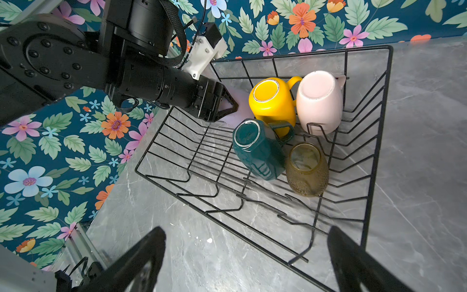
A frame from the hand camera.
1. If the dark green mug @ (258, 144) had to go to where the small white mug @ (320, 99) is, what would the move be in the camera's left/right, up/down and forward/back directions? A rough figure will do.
Right by 9 cm, up by 6 cm, back by 0 cm.
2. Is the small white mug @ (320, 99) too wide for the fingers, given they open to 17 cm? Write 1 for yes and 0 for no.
0
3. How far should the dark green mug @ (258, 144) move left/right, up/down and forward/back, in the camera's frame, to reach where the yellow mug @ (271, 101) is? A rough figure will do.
Right by 3 cm, up by 7 cm, forward by 4 cm.
